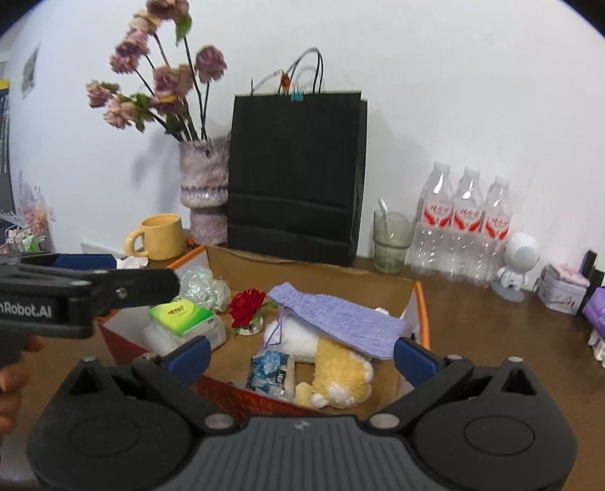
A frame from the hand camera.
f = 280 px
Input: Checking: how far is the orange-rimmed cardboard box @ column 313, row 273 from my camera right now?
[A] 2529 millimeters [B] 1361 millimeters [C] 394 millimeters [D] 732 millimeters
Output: C
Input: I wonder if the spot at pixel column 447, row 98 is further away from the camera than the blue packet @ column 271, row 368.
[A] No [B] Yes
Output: B
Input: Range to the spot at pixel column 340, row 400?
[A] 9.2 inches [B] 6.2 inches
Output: A
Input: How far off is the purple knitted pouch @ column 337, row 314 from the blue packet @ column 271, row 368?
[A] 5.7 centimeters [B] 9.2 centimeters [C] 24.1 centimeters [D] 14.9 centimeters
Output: B
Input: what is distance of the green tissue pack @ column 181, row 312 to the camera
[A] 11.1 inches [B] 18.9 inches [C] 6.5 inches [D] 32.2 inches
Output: A
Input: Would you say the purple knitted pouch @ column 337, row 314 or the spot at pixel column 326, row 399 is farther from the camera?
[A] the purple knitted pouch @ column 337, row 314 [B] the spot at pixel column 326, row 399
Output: A
